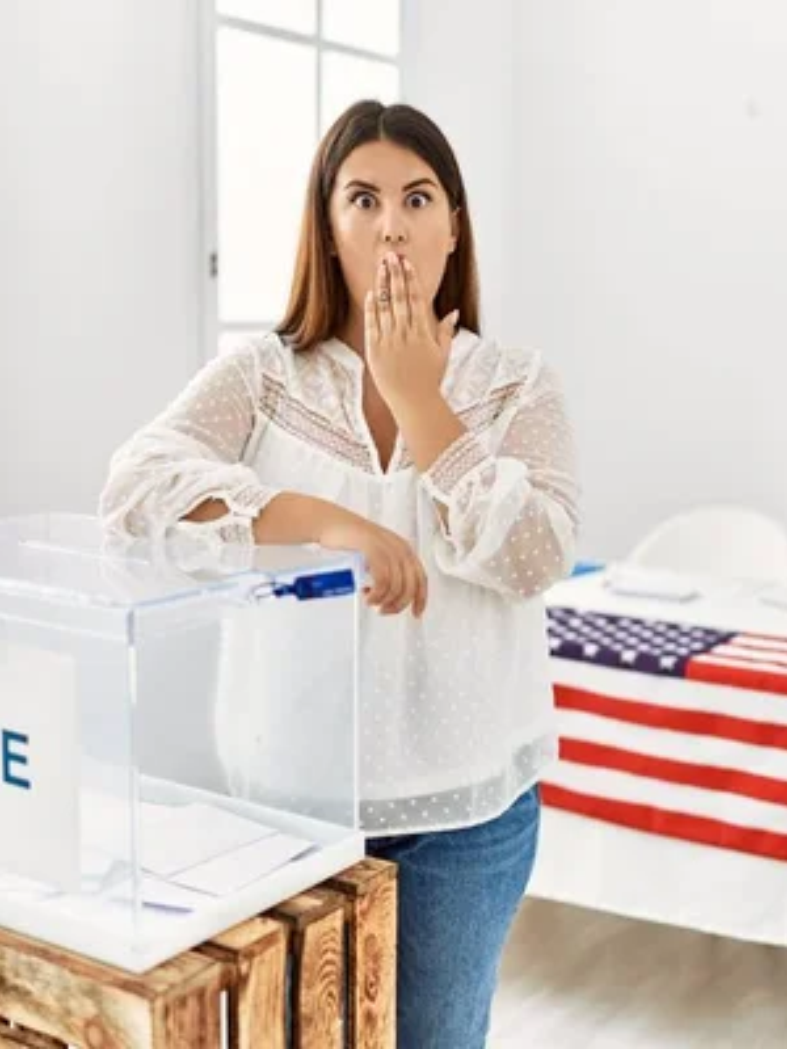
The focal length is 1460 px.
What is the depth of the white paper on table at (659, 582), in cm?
315.4
